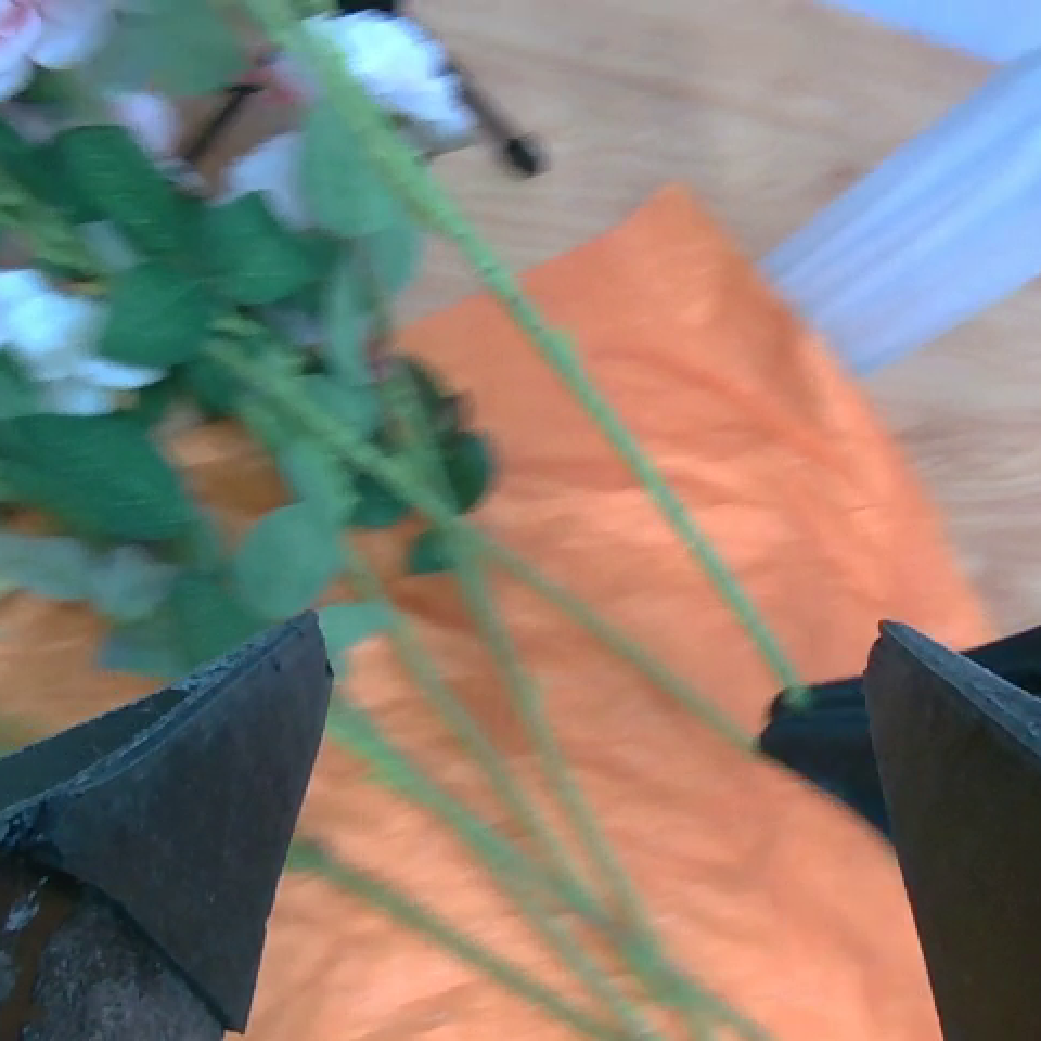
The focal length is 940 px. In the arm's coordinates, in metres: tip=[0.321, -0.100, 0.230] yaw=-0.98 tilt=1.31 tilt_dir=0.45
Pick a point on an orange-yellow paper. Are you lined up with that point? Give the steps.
Orange-yellow paper: pixel (768, 879)
Where the gripper would land, going straight down: (296, 784)
Offset right in the picture: about 0.211 m
Offset up in the picture: about -0.027 m
Picture right, in the arm's axes = (cos(yaw), sin(yaw)) = (cos(-0.98), sin(-0.98)) = (0.557, -0.830)
Picture up, in the arm's axes = (-sin(yaw), cos(yaw)) = (0.830, 0.557)
Move = offset right * picture right + offset up * picture up = 0.211 * (0.557, -0.830) + (-0.027) * (0.830, 0.557) = (0.095, -0.190) m
New position = tip + move = (0.321, -0.100) + (0.095, -0.190) = (0.416, -0.290) m
Distance to move = sqrt(0.095^2 + (-0.190)^2) = 0.212 m
Lined up (within 0.02 m)? 0.212 >= 0.02, so no
